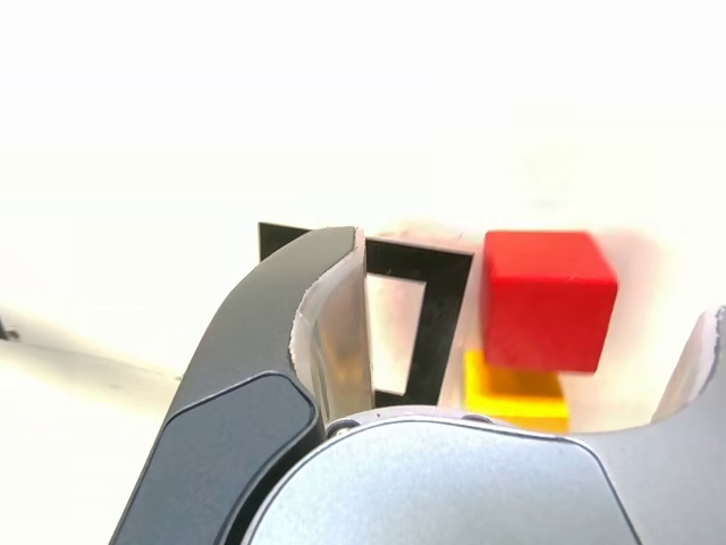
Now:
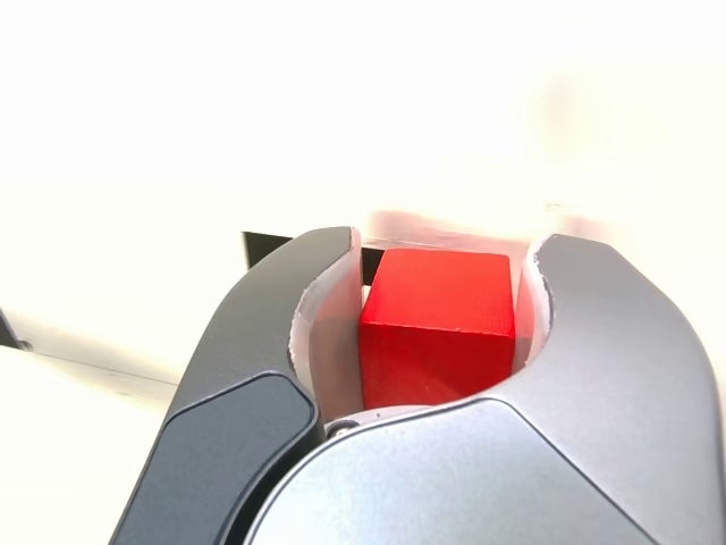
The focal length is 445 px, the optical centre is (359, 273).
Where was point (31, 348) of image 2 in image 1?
[19, 338]
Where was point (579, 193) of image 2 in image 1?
[566, 194]
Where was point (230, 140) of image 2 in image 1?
[255, 135]
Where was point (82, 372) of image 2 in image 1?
[72, 365]
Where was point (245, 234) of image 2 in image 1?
[260, 225]
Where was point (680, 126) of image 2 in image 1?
[649, 139]
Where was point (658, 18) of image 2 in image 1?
[634, 50]
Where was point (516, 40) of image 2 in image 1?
[519, 60]
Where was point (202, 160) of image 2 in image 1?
[226, 153]
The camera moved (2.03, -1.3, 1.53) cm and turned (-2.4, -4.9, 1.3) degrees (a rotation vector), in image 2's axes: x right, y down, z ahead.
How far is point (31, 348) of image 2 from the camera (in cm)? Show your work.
In image 1: (19, 338)
Lens distortion: small
Without the rotation = (19, 338) rotated by (2.4, 4.9, -1.3) degrees = (79, 323)
Shift in x = 79 - 31 = 48 px
Pixels from centre = 79 - 359 = -280 px
Depth = (focal length * move right - pixels from centre * move ahead) / shift = (445 * 2.03 - (-280) * 1.53) / 48 = (903.35 - (-428.4)) / 48 = 1331.75 / 48 = 27.7 cm
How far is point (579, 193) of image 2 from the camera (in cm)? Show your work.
In image 1: (566, 194)
Lens distortion: small
Without the rotation = (566, 194) rotated by (2.4, 4.9, -1.3) degrees = (614, 165)
Shift in x = 614 - 579 = 35 px
Pixels from centre = 614 - 359 = 255 px
Depth = (focal length * move right - pixels from centre * move ahead) / shift = (445 * 2.03 - 255 * 1.53) / 35 = (903.35 - 390.15) / 35 = 513.2 / 35 = 14.7 cm
